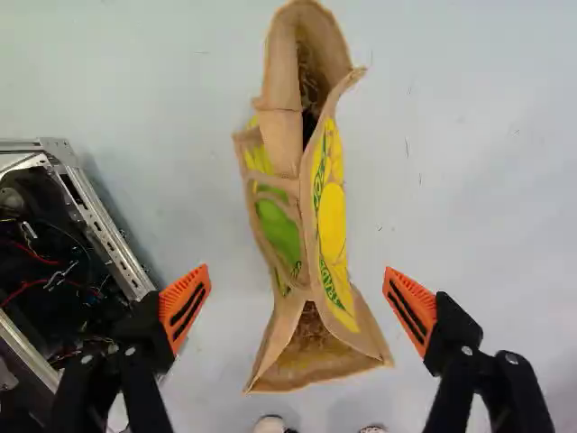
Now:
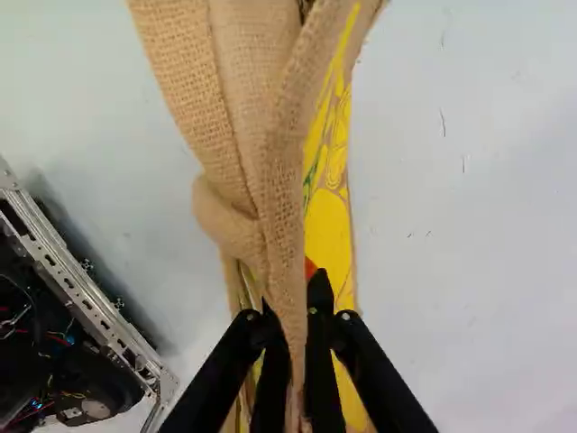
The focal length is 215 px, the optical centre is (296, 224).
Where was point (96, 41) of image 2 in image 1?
[155, 59]
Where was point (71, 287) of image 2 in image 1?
[112, 249]
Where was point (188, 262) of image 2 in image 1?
[206, 237]
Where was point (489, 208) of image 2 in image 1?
[439, 213]
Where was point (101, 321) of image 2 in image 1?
[132, 280]
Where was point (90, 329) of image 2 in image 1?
[122, 285]
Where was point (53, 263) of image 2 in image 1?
[100, 229]
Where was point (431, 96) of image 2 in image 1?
[400, 128]
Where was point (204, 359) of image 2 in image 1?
[207, 323]
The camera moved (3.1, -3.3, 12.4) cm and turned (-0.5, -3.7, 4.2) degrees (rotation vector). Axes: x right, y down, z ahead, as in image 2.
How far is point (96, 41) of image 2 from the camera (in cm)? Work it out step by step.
In image 1: (155, 59)
Lens distortion: too large to triangulate
Depth ≈ 31.9 cm
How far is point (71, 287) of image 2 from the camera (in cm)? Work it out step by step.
In image 1: (112, 249)
Lens distortion: too large to triangulate
Depth ≈ 38.2 cm
